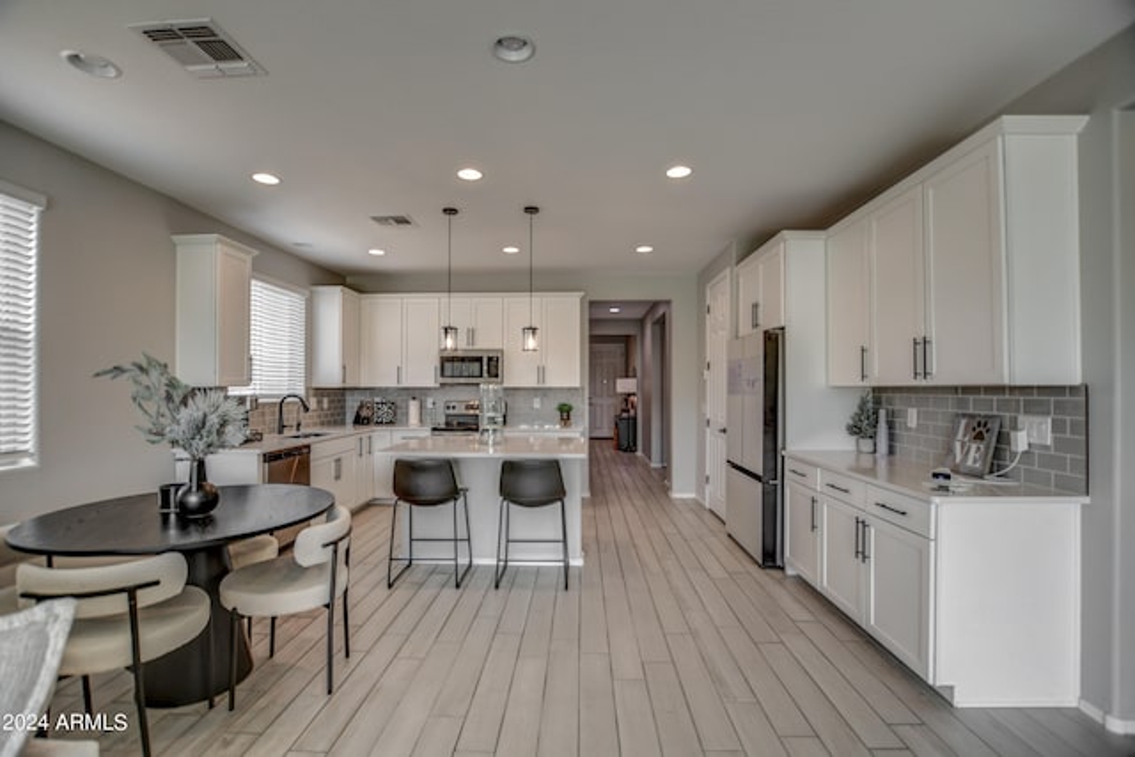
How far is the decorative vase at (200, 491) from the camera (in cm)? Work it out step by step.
Edge pixels: (205, 458), (183, 516)
Physical span ≈ 27.7 cm
Span in the image = √((205 − 183)² + (516 − 458)²) = 62 px
Focal length ≈ 530 px
Depth = focal length × physical span ÷ span in the image = 530 × 27.7 ÷ 62 = 236.8 cm
